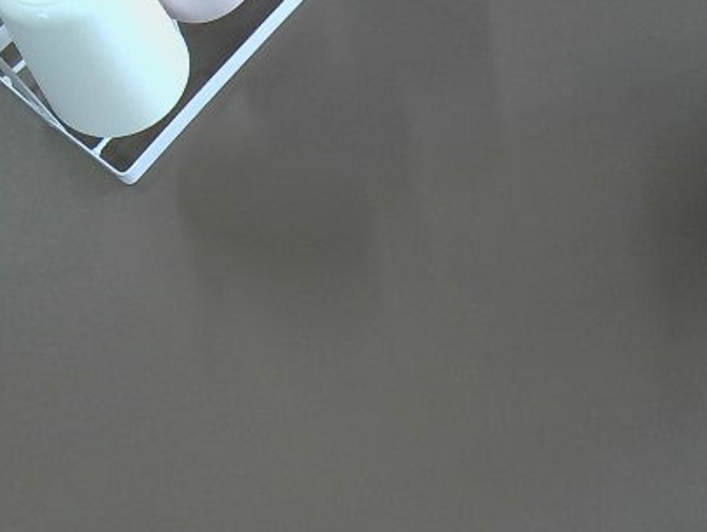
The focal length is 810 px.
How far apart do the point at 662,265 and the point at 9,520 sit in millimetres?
389

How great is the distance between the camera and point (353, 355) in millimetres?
452

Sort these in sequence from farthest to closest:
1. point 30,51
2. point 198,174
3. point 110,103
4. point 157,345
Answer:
point 198,174 > point 157,345 > point 110,103 > point 30,51

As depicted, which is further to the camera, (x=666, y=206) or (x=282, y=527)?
(x=666, y=206)

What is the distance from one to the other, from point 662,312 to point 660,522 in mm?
114

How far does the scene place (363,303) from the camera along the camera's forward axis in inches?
18.13

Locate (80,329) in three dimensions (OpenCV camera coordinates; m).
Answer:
(-0.157, 0.037, 0.467)

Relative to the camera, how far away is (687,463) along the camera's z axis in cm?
42.2

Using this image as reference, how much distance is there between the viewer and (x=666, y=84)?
0.489 meters

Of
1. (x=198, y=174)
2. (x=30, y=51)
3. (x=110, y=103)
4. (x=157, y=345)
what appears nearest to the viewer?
(x=30, y=51)

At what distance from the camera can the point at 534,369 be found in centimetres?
44.3

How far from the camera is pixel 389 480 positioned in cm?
43.0

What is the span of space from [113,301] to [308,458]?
14.6cm

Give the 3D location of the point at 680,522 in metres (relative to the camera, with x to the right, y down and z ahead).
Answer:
(0.171, 0.134, 0.413)

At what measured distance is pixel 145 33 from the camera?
1.253 ft

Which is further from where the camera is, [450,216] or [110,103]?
[450,216]

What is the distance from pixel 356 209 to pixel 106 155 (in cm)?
15.6

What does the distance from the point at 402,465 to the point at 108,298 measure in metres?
0.194

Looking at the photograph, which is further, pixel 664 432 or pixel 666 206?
pixel 666 206

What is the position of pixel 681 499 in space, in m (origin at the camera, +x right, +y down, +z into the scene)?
(0.173, 0.123, 0.416)

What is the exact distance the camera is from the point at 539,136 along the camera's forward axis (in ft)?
1.588

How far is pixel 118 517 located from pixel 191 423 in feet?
0.206

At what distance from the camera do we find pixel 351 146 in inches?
19.29
